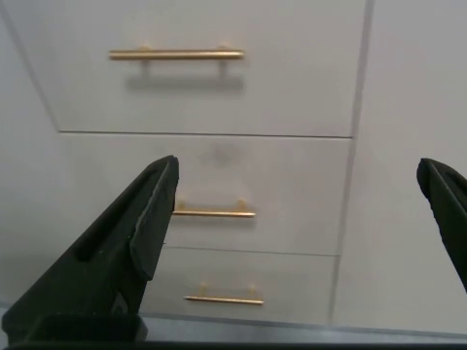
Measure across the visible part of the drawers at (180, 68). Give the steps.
Physical size: about 37.5 cm
Opposite edges: (34, 68), (356, 68)
Size in the image = 356 - 34 = 322 px
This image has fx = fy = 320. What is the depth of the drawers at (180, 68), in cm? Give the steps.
Depth = focal length * physical size / size in the image = 320 * 37.5 / 322 = 37.3 cm
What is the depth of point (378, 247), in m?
0.53
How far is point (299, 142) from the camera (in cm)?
41.8
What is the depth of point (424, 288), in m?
0.60
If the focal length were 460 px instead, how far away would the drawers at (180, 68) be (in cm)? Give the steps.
Depth = focal length * physical size / size in the image = 460 * 37.5 / 322 = 53.6 cm
